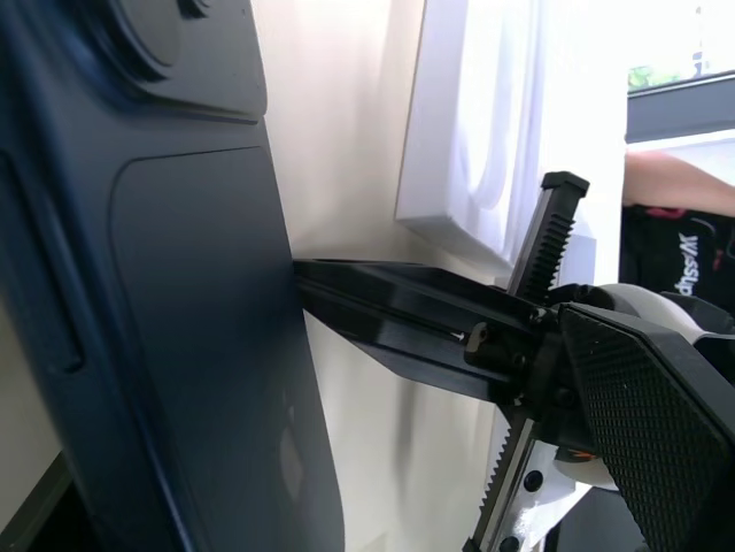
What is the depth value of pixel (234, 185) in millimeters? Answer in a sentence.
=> Seen from the camera, pixel (234, 185) lies at a depth of 78mm.
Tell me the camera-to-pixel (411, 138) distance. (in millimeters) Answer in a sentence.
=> Looking through the camera, pixel (411, 138) is about 165mm away.
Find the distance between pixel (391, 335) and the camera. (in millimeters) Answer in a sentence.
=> Relative to the camera, pixel (391, 335) sits at a depth of 117mm.
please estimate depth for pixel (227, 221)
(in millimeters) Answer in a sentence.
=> The distance from the camera to pixel (227, 221) is 75mm.
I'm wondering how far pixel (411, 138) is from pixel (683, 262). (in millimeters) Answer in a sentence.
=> The real-world distance between pixel (683, 262) and pixel (411, 138) is approximately 921mm.
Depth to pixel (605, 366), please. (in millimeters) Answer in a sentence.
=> The camera is separated from pixel (605, 366) by 82mm.
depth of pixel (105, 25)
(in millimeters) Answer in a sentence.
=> Pixel (105, 25) is at a depth of 46mm.
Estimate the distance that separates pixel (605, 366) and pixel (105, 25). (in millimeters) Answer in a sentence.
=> The Euclidean distance from pixel (605, 366) to pixel (105, 25) measures 90mm.
